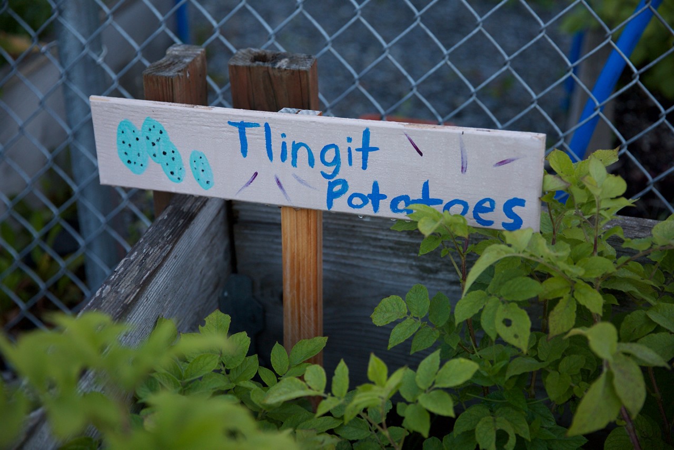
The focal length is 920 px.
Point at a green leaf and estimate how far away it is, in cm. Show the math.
Location: (596, 407)
Opposite edges: (577, 435), (612, 373)
Span in pixels = √((612 − 577)² + (435 − 373)²) = 71 px
Real span ≈ 6.2 cm
Depth = focal length × real span / span in pixels = 920 × 6.2 / 71 = 80.3 cm
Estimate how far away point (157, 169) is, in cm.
105.6
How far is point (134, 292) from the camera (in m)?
1.00
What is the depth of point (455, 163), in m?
0.96
